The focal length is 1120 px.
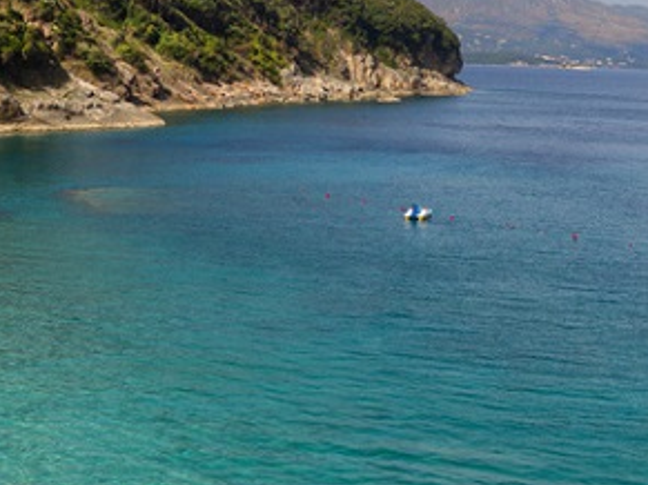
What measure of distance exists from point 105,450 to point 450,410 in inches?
420

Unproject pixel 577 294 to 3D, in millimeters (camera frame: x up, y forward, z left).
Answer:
(-2455, 52063, -11707)

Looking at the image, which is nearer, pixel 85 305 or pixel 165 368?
pixel 165 368

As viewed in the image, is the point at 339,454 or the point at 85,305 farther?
the point at 85,305

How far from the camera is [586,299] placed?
51.2 metres

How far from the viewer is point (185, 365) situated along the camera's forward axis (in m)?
38.5

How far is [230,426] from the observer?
3255cm

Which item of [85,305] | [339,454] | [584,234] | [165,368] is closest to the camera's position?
[339,454]

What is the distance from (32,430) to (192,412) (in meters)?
4.80

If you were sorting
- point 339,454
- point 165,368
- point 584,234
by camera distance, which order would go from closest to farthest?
1. point 339,454
2. point 165,368
3. point 584,234

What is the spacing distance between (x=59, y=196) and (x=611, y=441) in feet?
169

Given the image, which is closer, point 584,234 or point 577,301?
point 577,301

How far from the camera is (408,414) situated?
3371 cm

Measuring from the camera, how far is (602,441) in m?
32.3

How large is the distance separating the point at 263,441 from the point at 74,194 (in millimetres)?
49186

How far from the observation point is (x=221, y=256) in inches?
2287

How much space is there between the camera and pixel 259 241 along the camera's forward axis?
2489 inches

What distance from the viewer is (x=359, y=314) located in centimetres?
4655

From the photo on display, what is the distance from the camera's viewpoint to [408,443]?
103 feet

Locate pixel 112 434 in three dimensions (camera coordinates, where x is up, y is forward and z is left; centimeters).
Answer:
(-550, 3155, 604)

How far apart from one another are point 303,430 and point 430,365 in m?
8.15

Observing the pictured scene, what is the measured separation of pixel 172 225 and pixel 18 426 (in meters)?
35.8

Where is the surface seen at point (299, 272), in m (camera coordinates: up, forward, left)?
(-1.50, 54.81, 1.21)
